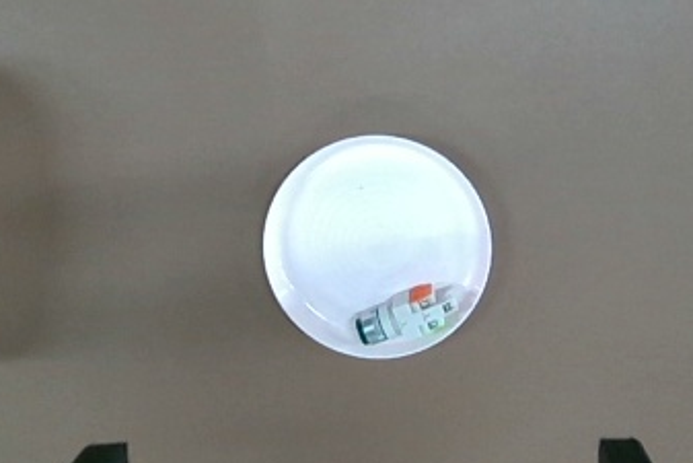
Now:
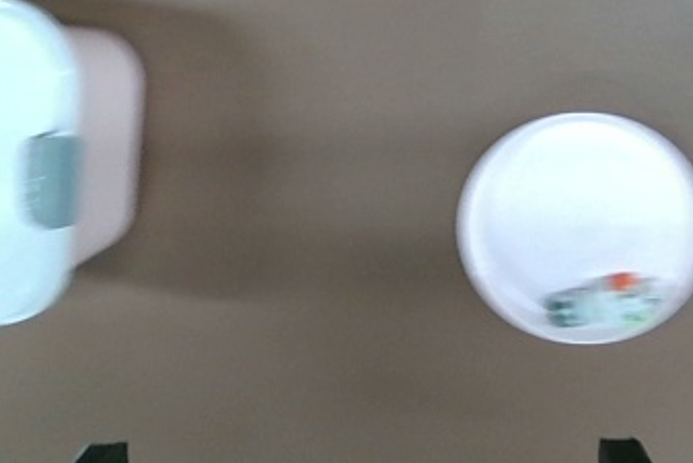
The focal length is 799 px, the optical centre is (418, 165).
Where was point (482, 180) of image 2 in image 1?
[281, 209]
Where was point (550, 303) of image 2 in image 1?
[357, 322]
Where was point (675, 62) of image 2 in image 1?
[449, 82]
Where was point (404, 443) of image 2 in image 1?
out of view
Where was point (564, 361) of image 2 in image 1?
[376, 377]
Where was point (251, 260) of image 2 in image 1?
[53, 314]
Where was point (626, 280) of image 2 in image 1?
[425, 292]
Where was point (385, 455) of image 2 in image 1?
out of view
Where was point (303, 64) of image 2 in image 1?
[89, 111]
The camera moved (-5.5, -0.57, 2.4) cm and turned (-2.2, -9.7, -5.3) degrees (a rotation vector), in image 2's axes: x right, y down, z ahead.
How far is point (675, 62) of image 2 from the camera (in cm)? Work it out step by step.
In image 1: (449, 82)
Lens distortion: small
Without the rotation = (449, 82) rotated by (2.2, 9.7, 5.3) degrees = (596, 58)
Parallax in x = 596 − 675 = -79 px
Pixels from centre = 596 − 418 = 178 px
Depth = (focal length × move right − pixels from centre × move ahead) ÷ parallax = (799 × (-5.5) − 178 × 2.4) ÷ (-79) = (-4394.5 − 427.2) ÷ (-79) = -4821.7 ÷ (-79) = 61.0 cm
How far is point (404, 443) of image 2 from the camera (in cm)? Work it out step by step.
In image 1: out of view, so can't triangulate
Depth by eye ≈ 69.5 cm
